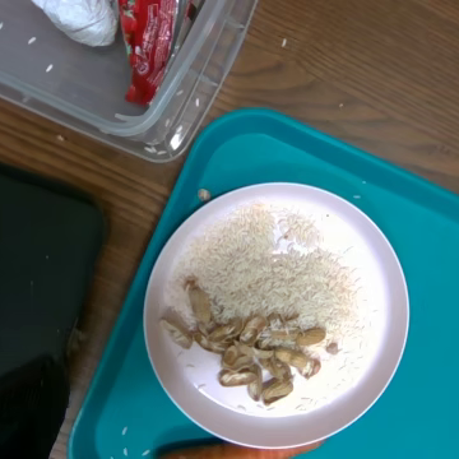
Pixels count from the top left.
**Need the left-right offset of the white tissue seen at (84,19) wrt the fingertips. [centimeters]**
left: 11.1 centimeters

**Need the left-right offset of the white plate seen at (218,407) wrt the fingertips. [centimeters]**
left: 3.4 centimeters

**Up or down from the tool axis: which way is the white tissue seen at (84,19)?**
up

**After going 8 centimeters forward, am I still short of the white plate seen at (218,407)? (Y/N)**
Y

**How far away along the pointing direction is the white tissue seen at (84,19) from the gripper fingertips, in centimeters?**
21.2 centimeters

